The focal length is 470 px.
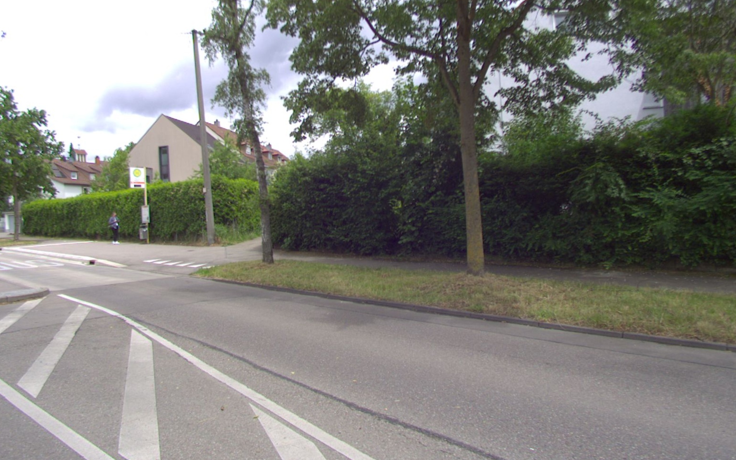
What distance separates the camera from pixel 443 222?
1285cm

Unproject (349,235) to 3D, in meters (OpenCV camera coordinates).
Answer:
(-0.60, 0.16, 14.93)

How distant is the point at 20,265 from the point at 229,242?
10702 millimetres

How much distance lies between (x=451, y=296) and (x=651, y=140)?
19.0 ft

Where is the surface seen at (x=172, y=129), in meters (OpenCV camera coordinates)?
(-21.02, -10.42, 49.23)

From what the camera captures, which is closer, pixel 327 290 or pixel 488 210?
pixel 327 290

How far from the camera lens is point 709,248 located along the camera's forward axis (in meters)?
9.59

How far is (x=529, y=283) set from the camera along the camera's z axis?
10.2m

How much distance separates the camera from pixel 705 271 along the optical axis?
971 cm

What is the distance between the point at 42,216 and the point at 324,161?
33.1 meters

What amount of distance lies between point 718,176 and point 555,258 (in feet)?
11.2

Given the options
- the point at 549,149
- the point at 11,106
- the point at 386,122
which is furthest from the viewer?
the point at 11,106

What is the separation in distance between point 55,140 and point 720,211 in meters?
35.6

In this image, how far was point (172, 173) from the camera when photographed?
49.3 metres

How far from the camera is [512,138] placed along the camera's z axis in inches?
586

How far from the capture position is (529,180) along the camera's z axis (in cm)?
1170

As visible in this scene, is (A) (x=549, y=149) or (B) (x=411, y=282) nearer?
(B) (x=411, y=282)

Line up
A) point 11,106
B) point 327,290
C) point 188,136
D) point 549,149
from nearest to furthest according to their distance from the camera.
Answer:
point 327,290
point 549,149
point 11,106
point 188,136

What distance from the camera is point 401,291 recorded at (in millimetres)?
9123

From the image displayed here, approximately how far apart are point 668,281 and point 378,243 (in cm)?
724

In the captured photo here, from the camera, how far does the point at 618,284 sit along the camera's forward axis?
952 cm

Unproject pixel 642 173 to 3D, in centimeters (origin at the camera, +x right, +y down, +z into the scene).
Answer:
(573, -116, 1029)
